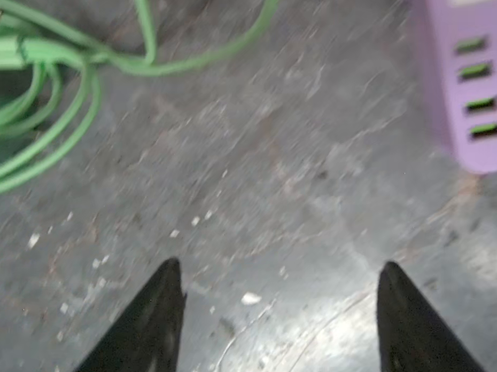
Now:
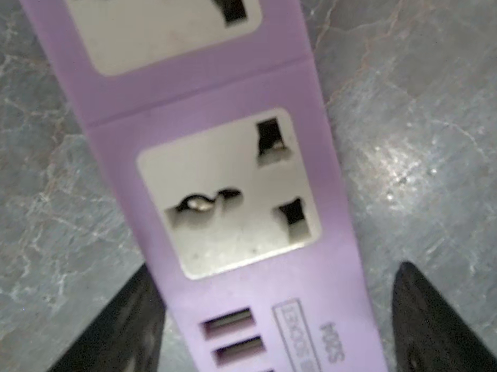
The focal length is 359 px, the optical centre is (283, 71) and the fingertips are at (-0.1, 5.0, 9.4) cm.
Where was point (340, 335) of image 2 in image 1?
out of view
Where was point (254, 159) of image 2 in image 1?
out of view
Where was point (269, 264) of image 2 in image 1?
out of view
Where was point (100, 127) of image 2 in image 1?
out of view
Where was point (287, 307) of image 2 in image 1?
out of view
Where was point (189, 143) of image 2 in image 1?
out of view
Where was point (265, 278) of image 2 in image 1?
out of view
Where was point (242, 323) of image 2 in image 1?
[480, 49]
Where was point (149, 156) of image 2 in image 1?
out of view
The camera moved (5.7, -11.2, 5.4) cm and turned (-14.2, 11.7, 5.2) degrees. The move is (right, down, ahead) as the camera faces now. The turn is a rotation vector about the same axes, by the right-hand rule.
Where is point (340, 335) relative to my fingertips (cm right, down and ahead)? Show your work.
Same point in image 1: out of view, so can't triangulate
Depth ≈ 9.8 cm
Right of the camera ≈ 1.6 cm
Down from the camera ≈ 6.8 cm
Offset = (right, down, depth) − fingertips = (1.6, 6.8, 9.8) − (-0.1, 5.0, 9.4) = (1.7, 1.8, 0.4) cm
Between the fingers? maybe
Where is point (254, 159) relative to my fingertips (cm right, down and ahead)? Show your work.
Same point in image 1: out of view, so can't triangulate
Depth ≈ 8.0 cm
Right of the camera ≈ -0.7 cm
Down from the camera ≈ 1.8 cm
Offset = (right, down, depth) − fingertips = (-0.7, 1.8, 8.0) − (-0.1, 5.0, 9.4) = (-0.6, -3.2, -1.4) cm
Between the fingers? no
